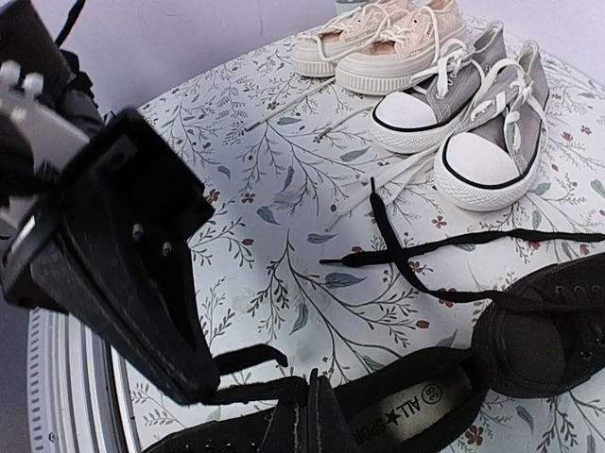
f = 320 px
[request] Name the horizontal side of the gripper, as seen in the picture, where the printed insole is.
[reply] right
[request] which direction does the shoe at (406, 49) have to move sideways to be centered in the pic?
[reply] left
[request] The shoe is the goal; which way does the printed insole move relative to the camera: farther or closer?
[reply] farther
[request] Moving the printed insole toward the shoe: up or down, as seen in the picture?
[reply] up
